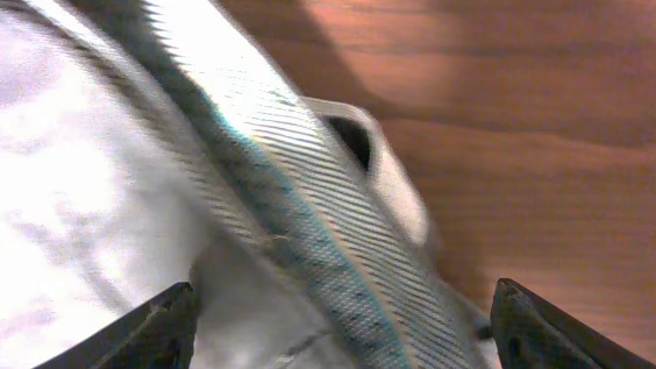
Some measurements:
[request] What's the depth of the spot at pixel 298,356 in this frame? I need it in mm. Format: JSON
[reply] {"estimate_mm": 107}
[request] How far would I have to move to get from the spot at pixel 304,171 to the spot at pixel 105,271 in a straight line? I need it in mm. Format: JSON
[reply] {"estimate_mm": 64}
[request] Give me the range from the camera to the spot at pixel 105,271. I need it in mm. Format: JSON
[reply] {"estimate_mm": 110}
[request] Work out how far the spot at pixel 205,352 is from the camera's viewpoint. I need it in mm. Format: JSON
[reply] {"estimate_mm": 109}
[request] What's the distance from my viewpoint to the spot at pixel 451,359? I need it in mm. Format: JSON
[reply] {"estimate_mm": 102}
[request] Check whether the distance from the camera to the spot at pixel 312,205 is below 79 millimeters. Format: JSON
[reply] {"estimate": false}
[request] The spot at pixel 300,215 is how far from the camera? I need it in mm. Format: JSON
[reply] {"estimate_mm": 107}
